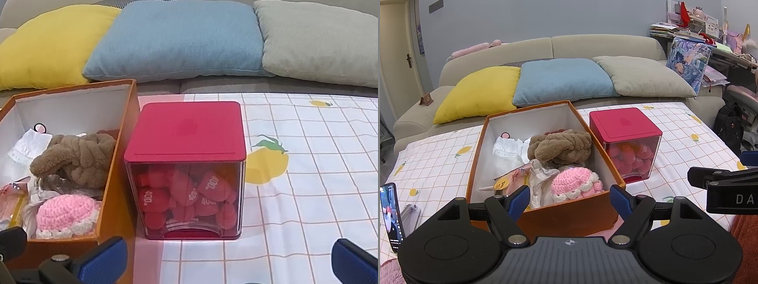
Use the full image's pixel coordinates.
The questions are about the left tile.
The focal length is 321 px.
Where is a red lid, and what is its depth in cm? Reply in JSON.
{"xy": [186, 132], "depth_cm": 33.0}
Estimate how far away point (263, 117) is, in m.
0.582
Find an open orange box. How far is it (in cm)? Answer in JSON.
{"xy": [117, 206], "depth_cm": 29.1}
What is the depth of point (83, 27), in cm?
75.3
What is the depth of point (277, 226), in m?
0.383
